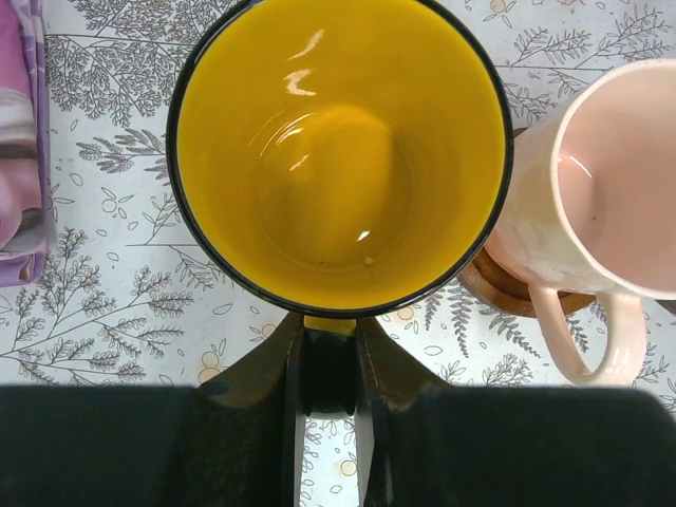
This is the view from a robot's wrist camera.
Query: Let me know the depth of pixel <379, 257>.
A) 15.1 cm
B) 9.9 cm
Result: A
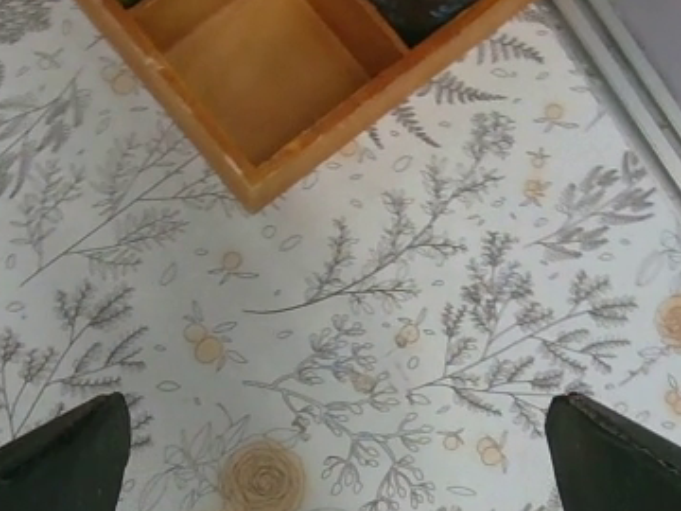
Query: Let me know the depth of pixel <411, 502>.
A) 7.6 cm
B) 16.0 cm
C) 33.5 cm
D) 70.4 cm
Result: C
